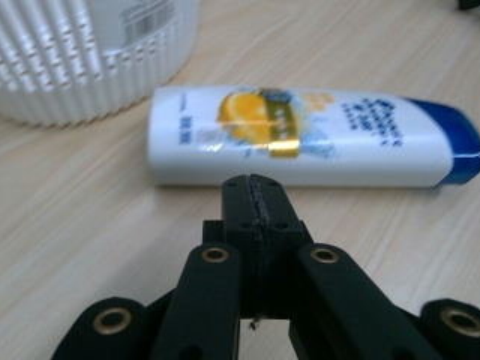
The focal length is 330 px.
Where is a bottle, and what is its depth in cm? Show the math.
Pixel: (305, 137)
Edge pixels: (149, 135), (479, 137)
Apparent size = √((479 − 149)² + (137 − 135)²) = 330 px
Actual size ≈ 16.5 cm
Distance = focal length × actual size / apparent size = 330 × 16.5 / 330 = 16.5 cm
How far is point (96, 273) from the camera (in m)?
0.145
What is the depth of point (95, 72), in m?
0.156
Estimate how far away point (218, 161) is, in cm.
15.0
